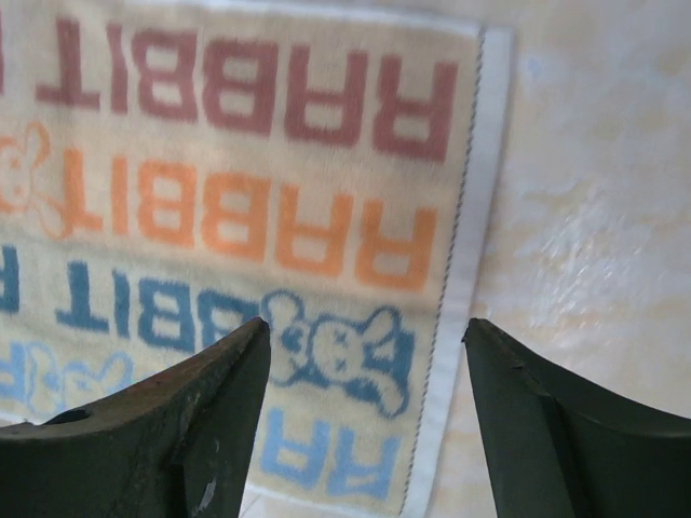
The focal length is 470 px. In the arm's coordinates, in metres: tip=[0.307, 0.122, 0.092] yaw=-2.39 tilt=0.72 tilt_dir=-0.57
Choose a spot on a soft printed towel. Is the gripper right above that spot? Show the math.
Soft printed towel: at (213, 162)
Spot straight below the gripper: (408, 276)
Offset right in the image ≈ -0.098 m
Offset up in the image ≈ 0.053 m
Image right, in the arm's axes = (cos(yaw), sin(yaw)) = (cos(-2.39), sin(-2.39)) = (-0.731, -0.683)
Image up, in the arm's axes = (-sin(yaw), cos(yaw)) = (0.683, -0.731)
Move = offset right × image right + offset up × image up = -0.098 × (-0.731, -0.683) + 0.053 × (0.683, -0.731) = (0.108, 0.028) m
New position = tip + move = (0.307, 0.122) + (0.108, 0.028) = (0.415, 0.150) m
Distance to move = √(0.108² + 0.028²) = 0.112 m
Lined up (within 0.02 m)? 0.112 ≥ 0.02, so no
